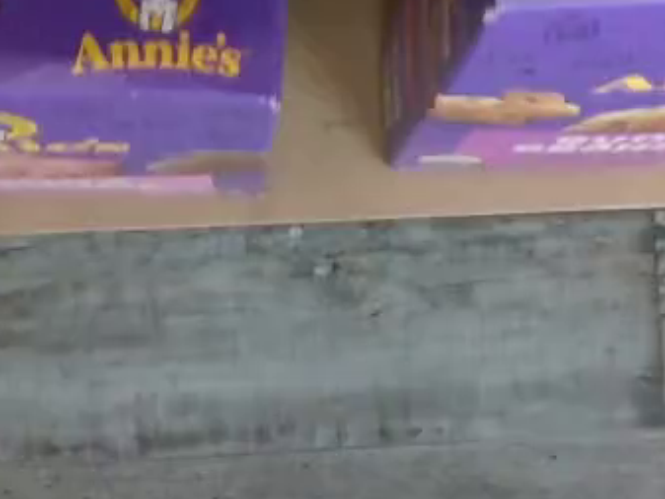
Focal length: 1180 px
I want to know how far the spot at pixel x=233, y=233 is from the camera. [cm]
49.4 centimetres
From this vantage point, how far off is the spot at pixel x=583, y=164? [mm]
415 millimetres
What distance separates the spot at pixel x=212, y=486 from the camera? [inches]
19.0 inches
